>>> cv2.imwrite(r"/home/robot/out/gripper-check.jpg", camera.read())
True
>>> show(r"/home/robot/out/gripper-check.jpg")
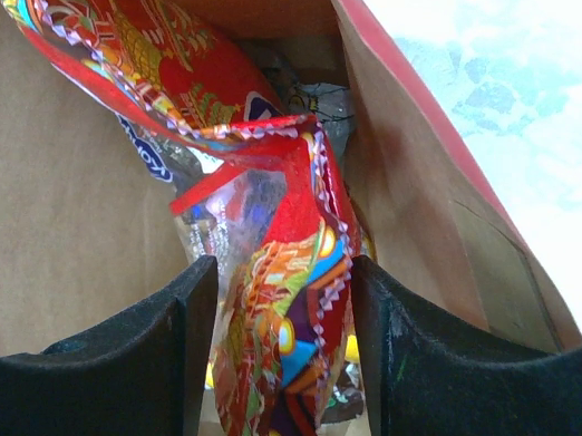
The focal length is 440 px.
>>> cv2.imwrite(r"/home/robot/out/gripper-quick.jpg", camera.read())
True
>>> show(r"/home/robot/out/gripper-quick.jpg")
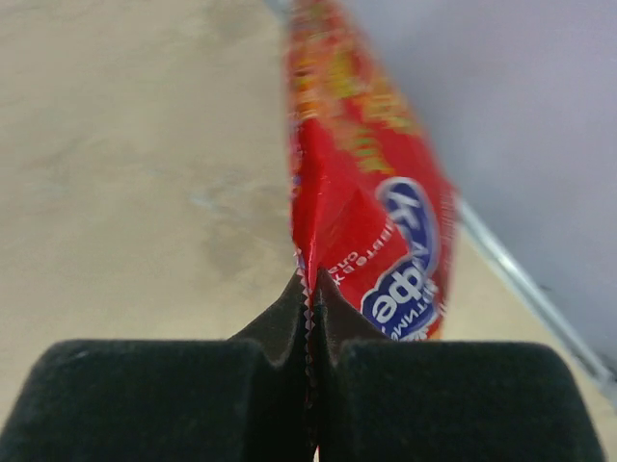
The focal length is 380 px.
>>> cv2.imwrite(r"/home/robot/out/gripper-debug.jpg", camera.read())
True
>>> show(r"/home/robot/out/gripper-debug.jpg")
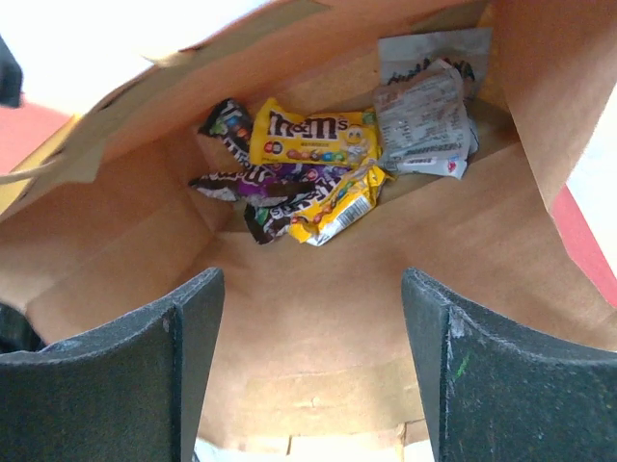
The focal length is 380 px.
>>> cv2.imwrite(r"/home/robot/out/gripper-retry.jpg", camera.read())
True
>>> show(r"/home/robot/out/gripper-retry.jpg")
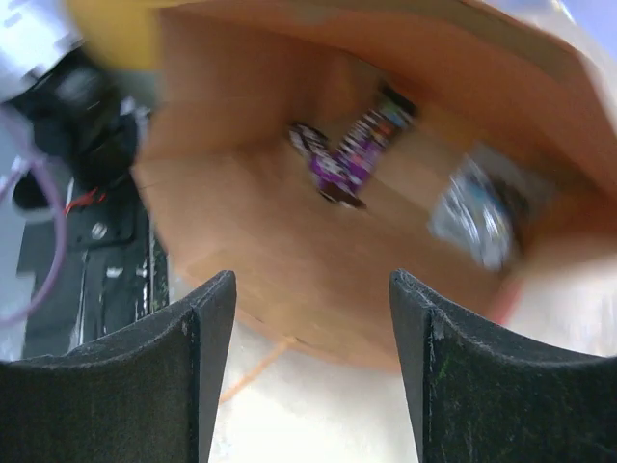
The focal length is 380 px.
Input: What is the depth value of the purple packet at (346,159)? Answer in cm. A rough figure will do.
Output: 44 cm.
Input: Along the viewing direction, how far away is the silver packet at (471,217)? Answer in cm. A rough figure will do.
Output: 40 cm.
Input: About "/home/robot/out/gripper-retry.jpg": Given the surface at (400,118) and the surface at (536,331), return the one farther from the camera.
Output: The surface at (400,118).
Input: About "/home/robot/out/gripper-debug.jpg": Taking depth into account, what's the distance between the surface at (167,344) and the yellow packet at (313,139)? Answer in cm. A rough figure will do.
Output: 29 cm.
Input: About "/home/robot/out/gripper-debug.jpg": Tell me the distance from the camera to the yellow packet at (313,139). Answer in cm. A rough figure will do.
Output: 36 cm.
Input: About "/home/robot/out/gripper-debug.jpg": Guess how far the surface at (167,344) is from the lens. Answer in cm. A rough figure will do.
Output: 9 cm.
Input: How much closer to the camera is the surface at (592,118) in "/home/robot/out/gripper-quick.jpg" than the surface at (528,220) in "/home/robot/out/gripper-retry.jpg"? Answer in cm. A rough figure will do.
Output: 17 cm.
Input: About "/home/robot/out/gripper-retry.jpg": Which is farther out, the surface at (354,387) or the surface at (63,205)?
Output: The surface at (63,205).
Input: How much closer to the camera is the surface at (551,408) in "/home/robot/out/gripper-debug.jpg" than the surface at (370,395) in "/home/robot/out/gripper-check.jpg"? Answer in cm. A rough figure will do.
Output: 6 cm.
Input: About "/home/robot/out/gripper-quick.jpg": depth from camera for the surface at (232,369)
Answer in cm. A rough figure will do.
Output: 3 cm.
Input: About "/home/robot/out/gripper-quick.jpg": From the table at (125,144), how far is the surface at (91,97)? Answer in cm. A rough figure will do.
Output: 5 cm.
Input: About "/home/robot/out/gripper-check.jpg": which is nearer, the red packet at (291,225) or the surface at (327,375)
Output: The surface at (327,375).
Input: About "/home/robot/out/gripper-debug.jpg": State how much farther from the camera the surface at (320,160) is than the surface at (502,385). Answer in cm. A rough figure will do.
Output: 29 cm.
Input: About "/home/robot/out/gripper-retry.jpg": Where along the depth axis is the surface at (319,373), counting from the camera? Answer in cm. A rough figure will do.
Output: 34 cm.
